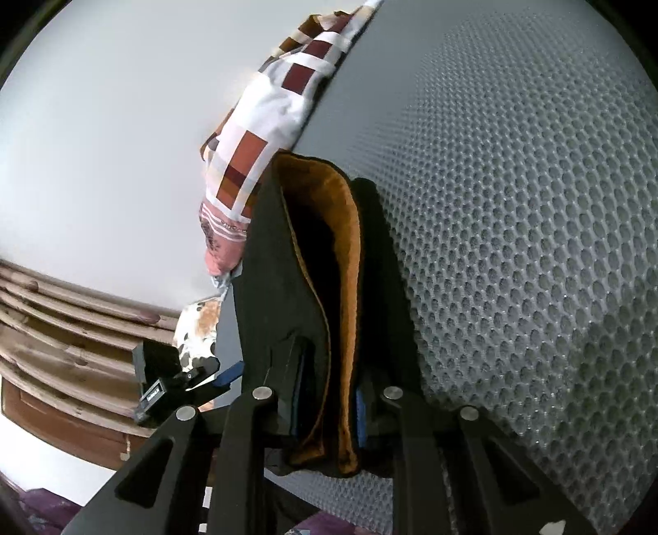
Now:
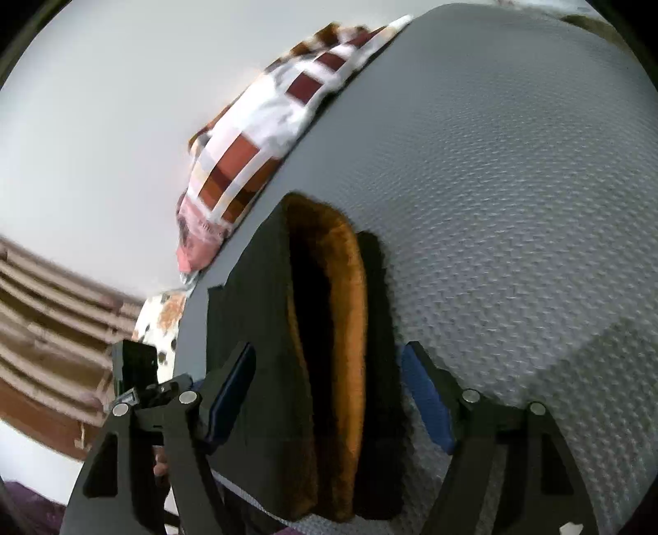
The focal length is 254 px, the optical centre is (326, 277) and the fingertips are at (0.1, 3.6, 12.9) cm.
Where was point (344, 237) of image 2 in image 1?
[339, 184]
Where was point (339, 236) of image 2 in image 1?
[334, 185]
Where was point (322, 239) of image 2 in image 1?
[317, 191]
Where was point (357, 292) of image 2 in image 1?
[354, 230]
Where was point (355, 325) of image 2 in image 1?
[353, 258]
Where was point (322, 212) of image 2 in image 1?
[312, 164]
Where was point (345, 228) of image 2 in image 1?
[338, 176]
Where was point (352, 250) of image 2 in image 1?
[347, 193]
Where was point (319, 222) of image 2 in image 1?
[312, 175]
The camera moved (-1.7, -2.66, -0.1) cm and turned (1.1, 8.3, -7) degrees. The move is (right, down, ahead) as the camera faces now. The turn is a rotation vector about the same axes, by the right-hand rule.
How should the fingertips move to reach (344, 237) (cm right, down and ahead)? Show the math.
Same point in image 1: (339, 184)
Lens distortion: too large to triangulate
Estimated depth ≈ 14.6 cm
Right of the camera = (x - centre x) * depth / focal length = (344 - 326) * 14.6 / 254 = 1.0 cm
Down from the camera = (y - centre y) * depth / focal length = (237 - 277) * 14.6 / 254 = -2.3 cm
From the fingertips = (right, down, depth) - fingertips = (1.0, -2.3, 14.6) - (0.1, 3.6, 12.9) = (0.9, -5.9, 1.7) cm
If I closed now, would that point be between the fingertips? no
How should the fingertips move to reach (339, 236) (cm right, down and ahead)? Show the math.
Same point in image 1: (334, 185)
Lens distortion: too large to triangulate
Estimated depth ≈ 14.8 cm
Right of the camera = (x - centre x) * depth / focal length = (339 - 326) * 14.8 / 254 = 0.8 cm
Down from the camera = (y - centre y) * depth / focal length = (236 - 277) * 14.8 / 254 = -2.4 cm
From the fingertips = (right, down, depth) - fingertips = (0.8, -2.4, 14.8) - (0.1, 3.6, 12.9) = (0.7, -6.0, 1.9) cm
If I closed now, would that point be between the fingertips? no
